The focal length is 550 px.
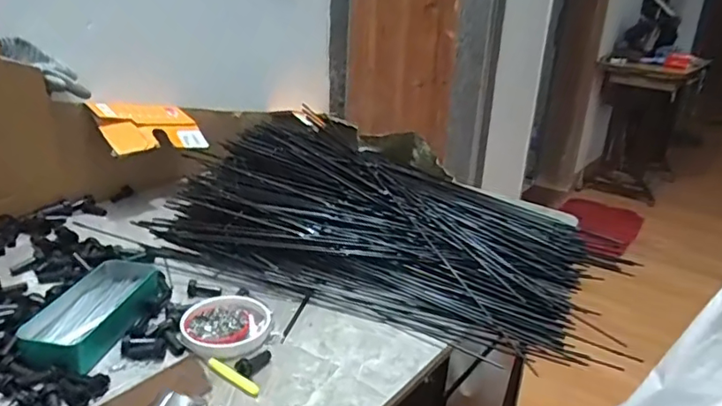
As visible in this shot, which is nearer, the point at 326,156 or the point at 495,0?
the point at 326,156

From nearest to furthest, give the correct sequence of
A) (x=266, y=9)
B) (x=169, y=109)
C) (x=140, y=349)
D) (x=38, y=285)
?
(x=140, y=349) < (x=38, y=285) < (x=169, y=109) < (x=266, y=9)

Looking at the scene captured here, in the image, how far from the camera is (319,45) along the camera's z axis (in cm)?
129.8

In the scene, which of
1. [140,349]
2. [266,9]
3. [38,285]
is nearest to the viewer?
[140,349]

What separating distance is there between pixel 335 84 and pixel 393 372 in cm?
94.0

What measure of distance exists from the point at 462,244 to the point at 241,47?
1021 millimetres

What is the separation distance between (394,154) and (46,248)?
2.695ft

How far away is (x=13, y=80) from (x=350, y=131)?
26.03 inches

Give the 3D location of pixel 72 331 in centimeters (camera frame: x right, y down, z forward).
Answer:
(-29.5, 13.1, 56.4)

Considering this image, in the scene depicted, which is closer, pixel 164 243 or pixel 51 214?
pixel 164 243

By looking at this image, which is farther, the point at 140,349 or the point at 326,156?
the point at 326,156

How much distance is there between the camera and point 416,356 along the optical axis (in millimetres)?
568

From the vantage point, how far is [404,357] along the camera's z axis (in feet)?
1.849

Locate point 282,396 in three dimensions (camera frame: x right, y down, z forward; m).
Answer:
(-0.070, 0.174, 0.496)

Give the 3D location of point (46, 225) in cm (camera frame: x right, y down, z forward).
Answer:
(-44.4, 3.2, 77.8)

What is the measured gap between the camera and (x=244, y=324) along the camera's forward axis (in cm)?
57.9

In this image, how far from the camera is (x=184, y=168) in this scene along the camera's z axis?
0.979 meters

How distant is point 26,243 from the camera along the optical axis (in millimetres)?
751

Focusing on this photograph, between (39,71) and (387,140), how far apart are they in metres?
0.759

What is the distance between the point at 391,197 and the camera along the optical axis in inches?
30.21

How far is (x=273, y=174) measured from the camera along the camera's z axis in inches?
32.61

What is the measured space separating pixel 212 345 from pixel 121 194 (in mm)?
487

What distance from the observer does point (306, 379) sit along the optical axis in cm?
51.9
